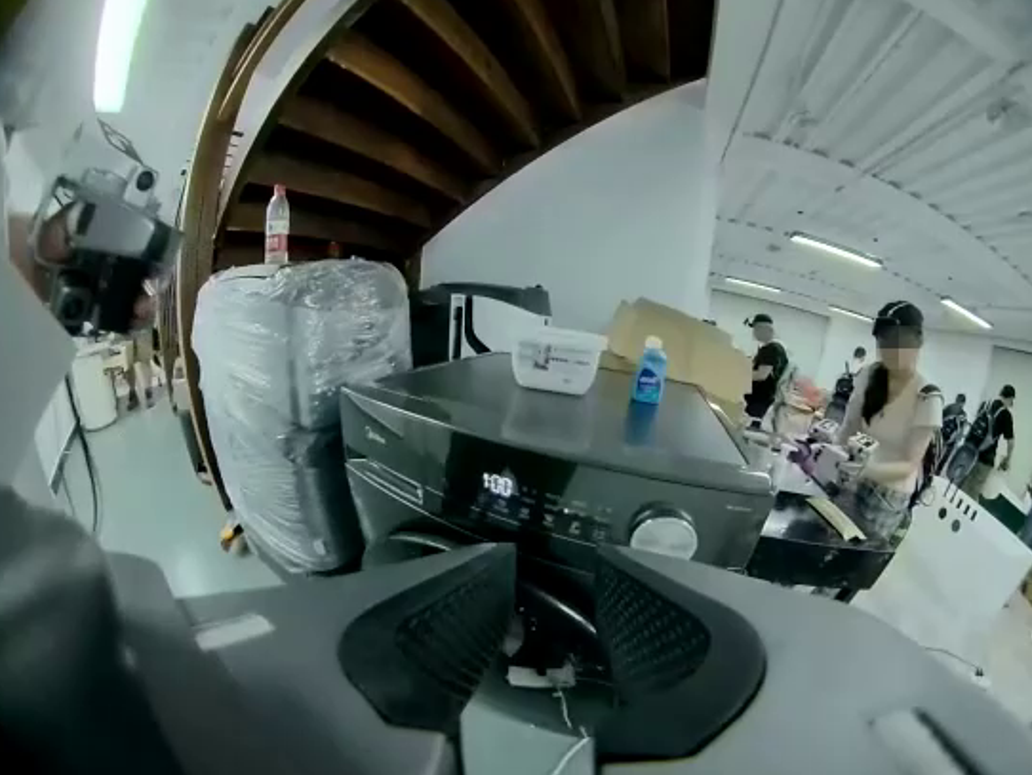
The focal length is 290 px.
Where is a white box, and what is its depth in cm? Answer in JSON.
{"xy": [556, 360], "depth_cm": 46.5}
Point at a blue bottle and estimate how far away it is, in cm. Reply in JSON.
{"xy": [650, 372], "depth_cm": 47.3}
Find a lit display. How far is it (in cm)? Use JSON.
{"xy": [499, 486], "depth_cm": 30.4}
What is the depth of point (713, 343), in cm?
100.4
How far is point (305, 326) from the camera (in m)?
0.530
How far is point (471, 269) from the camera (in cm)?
170.5
